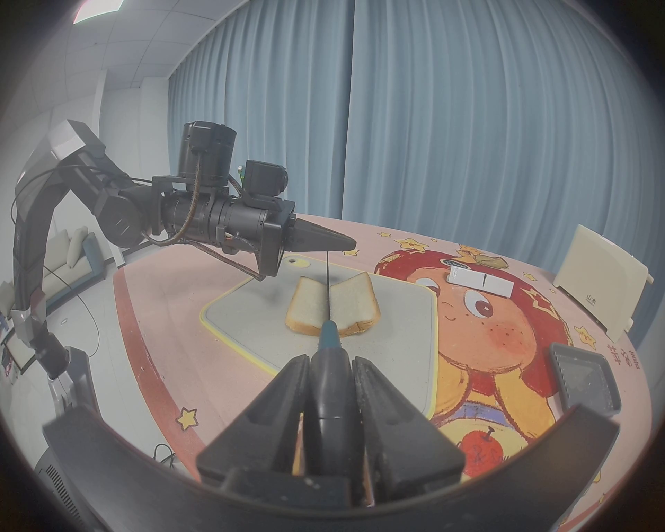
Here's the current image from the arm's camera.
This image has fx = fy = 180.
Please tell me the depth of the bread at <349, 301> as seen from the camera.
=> 189 mm from the camera.
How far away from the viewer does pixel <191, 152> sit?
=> It's roughly 119 mm from the lens.
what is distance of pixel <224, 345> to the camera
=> 151 mm or so.
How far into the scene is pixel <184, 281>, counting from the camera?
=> Roughly 241 mm.
